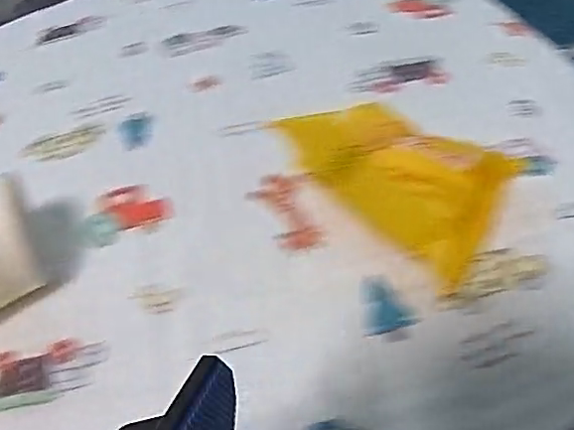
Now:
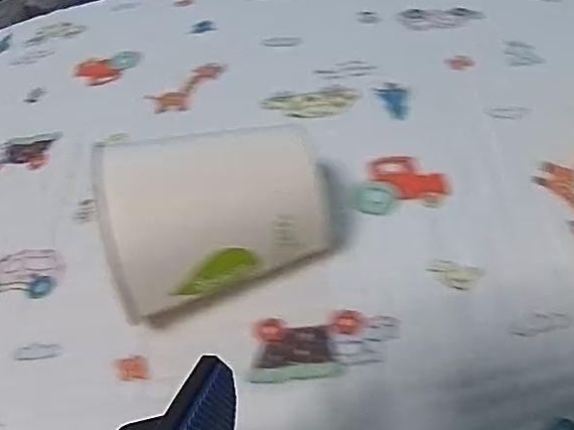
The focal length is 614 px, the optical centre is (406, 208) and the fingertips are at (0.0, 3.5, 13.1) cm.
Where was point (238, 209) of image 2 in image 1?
out of view
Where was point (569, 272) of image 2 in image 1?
[270, 287]
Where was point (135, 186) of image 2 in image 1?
out of view
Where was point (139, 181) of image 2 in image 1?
out of view
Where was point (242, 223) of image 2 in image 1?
out of view
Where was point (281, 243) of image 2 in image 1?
out of view
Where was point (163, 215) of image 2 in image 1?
out of view
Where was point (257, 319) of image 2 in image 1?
out of view
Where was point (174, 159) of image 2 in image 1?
out of view
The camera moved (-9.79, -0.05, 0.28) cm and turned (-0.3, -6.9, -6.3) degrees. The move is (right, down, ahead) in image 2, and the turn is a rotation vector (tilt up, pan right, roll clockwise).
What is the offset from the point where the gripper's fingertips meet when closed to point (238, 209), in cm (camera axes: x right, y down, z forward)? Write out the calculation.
In image 1: out of view, so can't triangulate
Estimated depth ≈ 21.3 cm
Right of the camera ≈ -6.0 cm
Down from the camera ≈ 0.0 cm
From the fingertips = (right, down, depth) - fingertips = (-6.0, 0.0, 21.3) - (0.0, 3.5, 13.1) = (-6.0, -3.5, 8.2) cm
Between the fingers? no
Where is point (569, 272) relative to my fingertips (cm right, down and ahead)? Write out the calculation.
In image 1: (270, 287)
Lens distortion: small
Without the rotation = (270, 287) rotated by (0.3, 6.9, 6.3) degrees = (338, 271)
Parallax in x = 338 - 569 = -231 px
Pixels from centre = 338 - 406 = -68 px
Depth = (focal length × move right - pixels from centre × move ahead) / parallax = (614 × (-9.79) - (-68) × 0.28) / (-231) = (-6011.06 - (-19.04)) / (-231) = -5992.02 / (-231) = 25.9 cm
Right of the camera ≈ 7.1 cm
Down from the camera ≈ 2.8 cm
From the fingertips = (right, down, depth) - fingertips = (7.1, 2.8, 25.9) - (0.0, 3.5, 13.1) = (7.1, -0.7, 12.8) cm
Between the fingers? no
